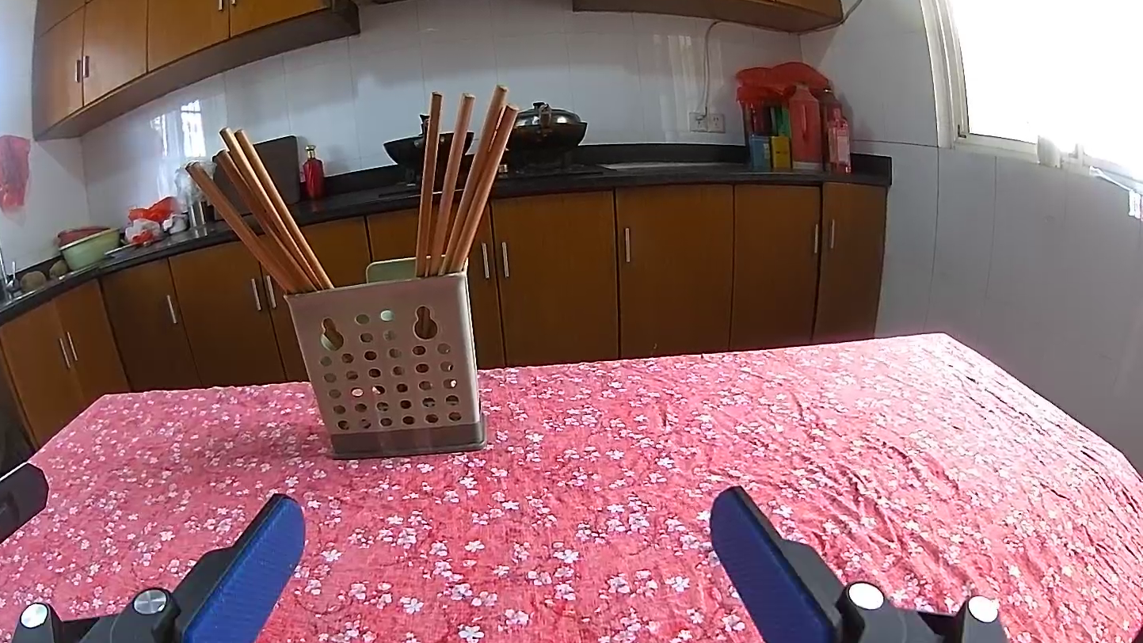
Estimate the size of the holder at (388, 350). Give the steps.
Physical size ≈ 15.3 cm
Opposite edges: (373, 265), (397, 454)
Size in the image = sqrt((397 - 373)^2 + (454 - 265)^2) = 191 px
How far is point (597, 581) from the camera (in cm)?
25.1
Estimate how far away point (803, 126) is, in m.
1.51
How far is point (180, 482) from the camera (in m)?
0.36
